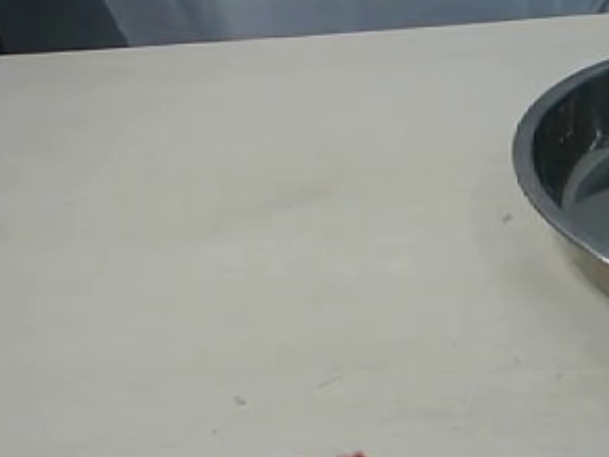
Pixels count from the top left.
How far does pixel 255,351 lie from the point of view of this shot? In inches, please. 16.8 inches
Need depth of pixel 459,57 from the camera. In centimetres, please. 67.3 centimetres
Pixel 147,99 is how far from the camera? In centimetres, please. 64.9 centimetres
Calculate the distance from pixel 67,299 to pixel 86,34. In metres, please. 0.541 metres
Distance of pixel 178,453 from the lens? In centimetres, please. 37.6 centimetres
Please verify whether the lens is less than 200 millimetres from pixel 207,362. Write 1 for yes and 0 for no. 0
